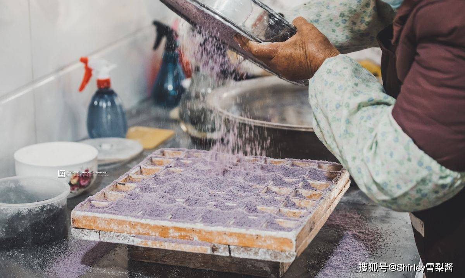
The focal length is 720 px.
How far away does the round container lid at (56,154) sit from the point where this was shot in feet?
~4.9 ft

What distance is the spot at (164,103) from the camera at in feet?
~6.8 ft

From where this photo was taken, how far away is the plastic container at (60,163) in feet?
~4.8 ft

